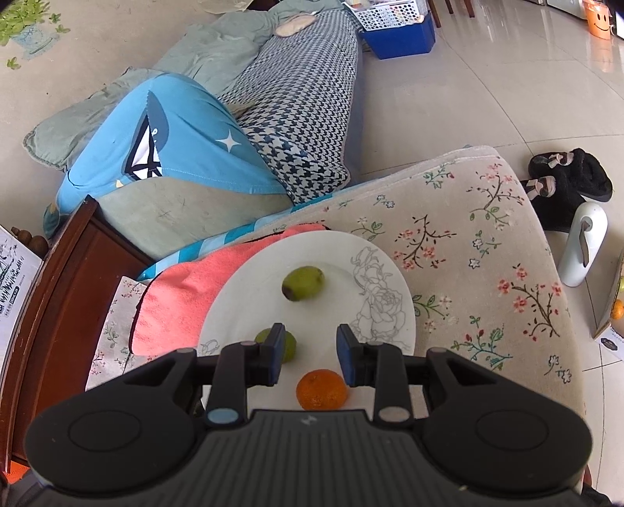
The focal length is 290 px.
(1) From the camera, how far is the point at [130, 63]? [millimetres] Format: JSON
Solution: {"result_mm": 802}
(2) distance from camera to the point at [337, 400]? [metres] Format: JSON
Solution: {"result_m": 0.172}
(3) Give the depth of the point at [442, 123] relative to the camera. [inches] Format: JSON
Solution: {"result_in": 32.0}
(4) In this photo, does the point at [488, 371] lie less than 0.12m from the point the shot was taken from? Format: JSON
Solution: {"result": true}
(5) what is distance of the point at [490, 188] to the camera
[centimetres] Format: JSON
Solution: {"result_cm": 22.5}
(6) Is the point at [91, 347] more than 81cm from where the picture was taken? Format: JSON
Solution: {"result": false}
